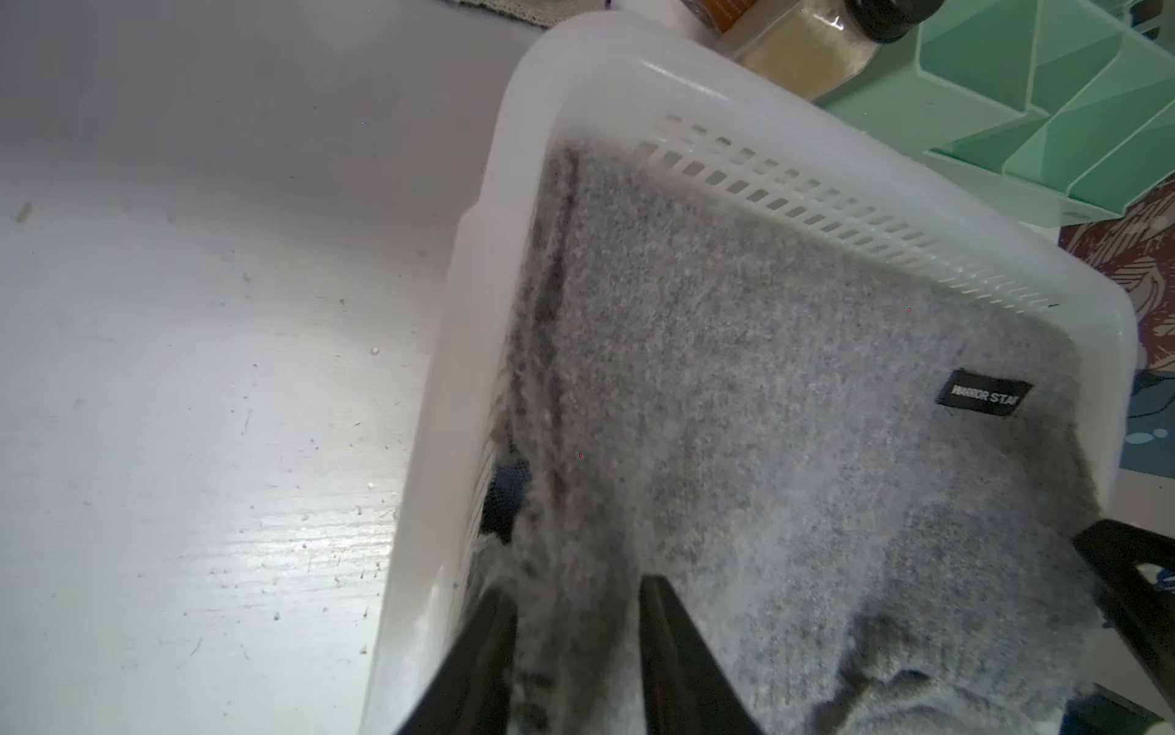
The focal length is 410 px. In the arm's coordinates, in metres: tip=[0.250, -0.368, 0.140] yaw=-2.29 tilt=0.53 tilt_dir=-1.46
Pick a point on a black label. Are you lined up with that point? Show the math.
Black label: pixel (973, 391)
Where the gripper would land: (492, 443)
Gap right in the picture ≈ 0.195 m
Gap up in the picture ≈ 0.027 m
Picture right, in the arm's axes = (cos(yaw), sin(yaw)) = (cos(-2.29), sin(-2.29)) = (-0.659, -0.752)
Picture up, in the arm's axes = (-sin(yaw), cos(yaw)) = (0.752, -0.659)
Move = gap right × picture right + gap up × picture up = 0.195 × (-0.659, -0.752) + 0.027 × (0.752, -0.659) = (-0.108, -0.164) m
Target = tip + move = (0.250, -0.368) + (-0.108, -0.164) = (0.142, -0.532) m
Distance to move = √((-0.108)² + (-0.164)²) = 0.196 m
Lined up (within 0.02 m)? 0.196 ≥ 0.02, so no
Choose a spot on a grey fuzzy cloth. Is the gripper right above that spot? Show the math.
Grey fuzzy cloth: pixel (765, 476)
Where the gripper would land: (492, 443)
Gap right in the picture ≈ 0.072 m
Gap up in the picture ≈ 0.010 m (measured in the arm's xy plane; from this camera angle, the point appears below the landing spot)
Picture right, in the arm's axes = (cos(yaw), sin(yaw)) = (cos(-2.29), sin(-2.29)) = (-0.659, -0.752)
Picture up, in the arm's axes = (-sin(yaw), cos(yaw)) = (0.752, -0.659)
Move = gap right × picture right + gap up × picture up = 0.072 × (-0.659, -0.752) + 0.010 × (0.752, -0.659) = (-0.040, -0.061) m
Target = tip + move = (0.250, -0.368) + (-0.040, -0.061) = (0.210, -0.429) m
Distance to move = √((-0.040)² + (-0.061)²) = 0.073 m
Lined up (within 0.02 m)? 0.073 ≥ 0.02, so no
